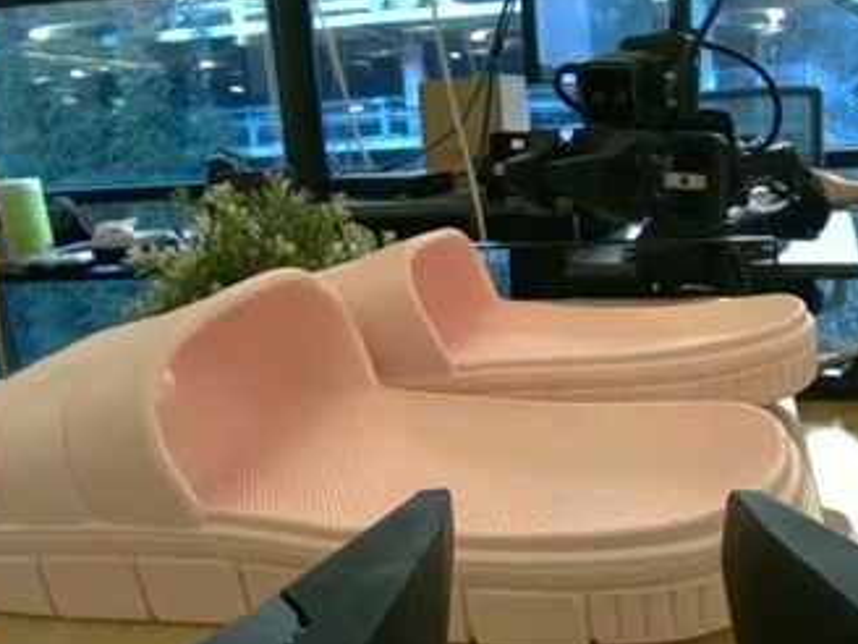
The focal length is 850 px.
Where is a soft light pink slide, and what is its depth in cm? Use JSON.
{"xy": [461, 344], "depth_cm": 28.2}
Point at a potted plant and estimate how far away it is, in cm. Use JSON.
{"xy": [268, 229], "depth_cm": 47.4}
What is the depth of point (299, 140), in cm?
113.0
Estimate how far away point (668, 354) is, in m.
0.26
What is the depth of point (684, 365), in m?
0.26
